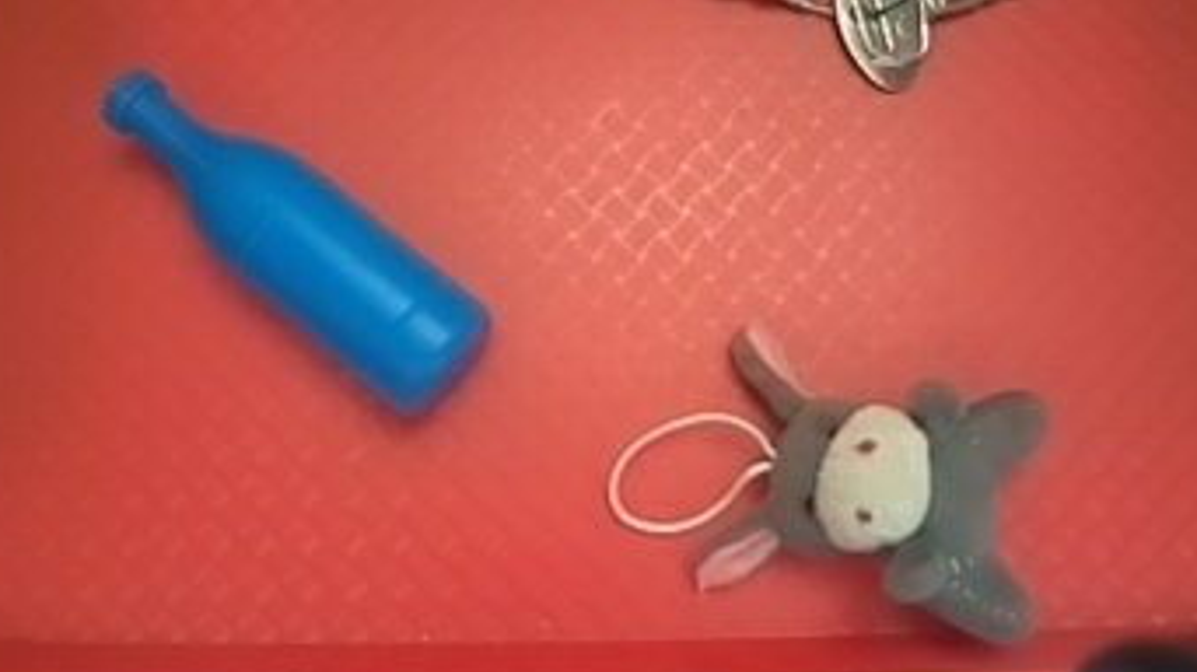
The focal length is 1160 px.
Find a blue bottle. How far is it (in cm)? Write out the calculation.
Pixel: (274, 218)
Opposite edges: (246, 279), (328, 184)
Span in pixels = sqrt((328 - 246)^2 + (279 - 184)^2) = 125 px
Physical span: about 3.0 cm
Depth = focal length * physical span / span in pixels = 1160 * 3.0 / 125 = 27.8 cm
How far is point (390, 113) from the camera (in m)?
0.288
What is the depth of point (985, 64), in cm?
29.1
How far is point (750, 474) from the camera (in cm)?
27.6
